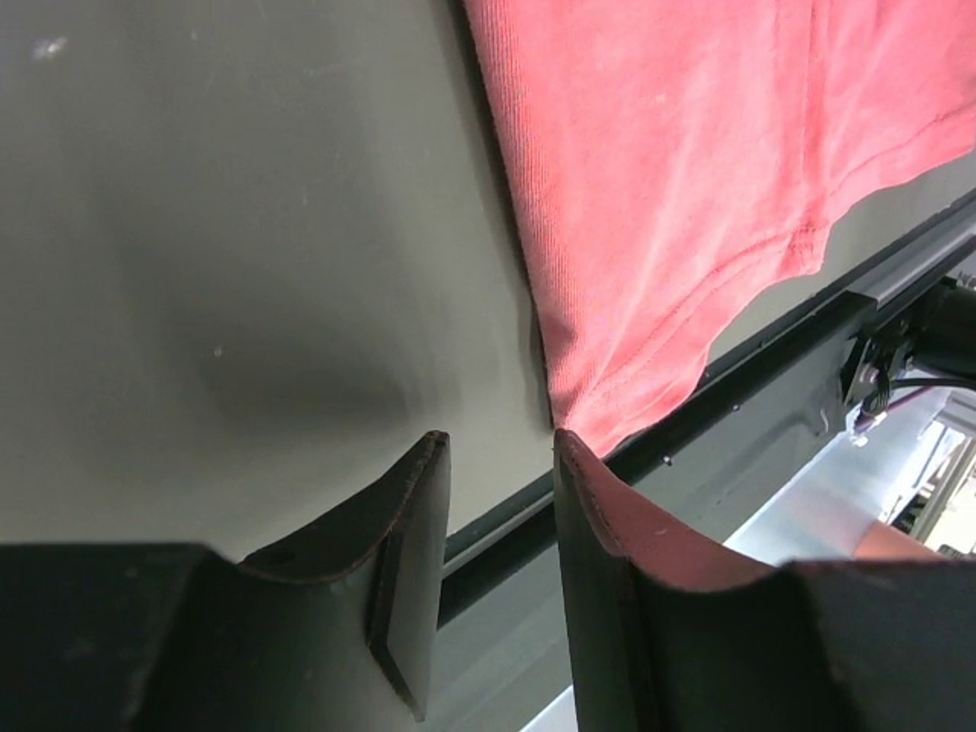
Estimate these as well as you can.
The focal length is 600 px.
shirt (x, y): column 685, row 185
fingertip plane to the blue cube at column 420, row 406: blue cube not found
